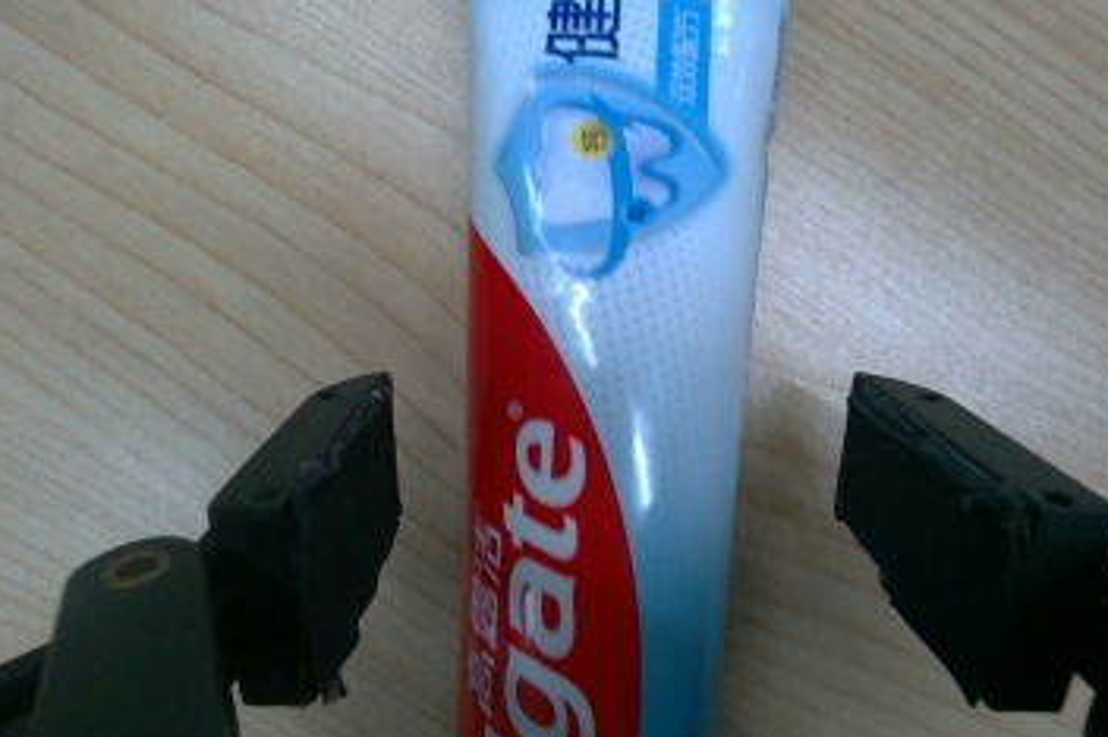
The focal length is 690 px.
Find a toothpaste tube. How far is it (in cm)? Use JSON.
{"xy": [621, 86], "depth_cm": 9.4}
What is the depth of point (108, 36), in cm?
12.7
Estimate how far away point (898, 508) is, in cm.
8.0
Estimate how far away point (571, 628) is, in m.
0.093
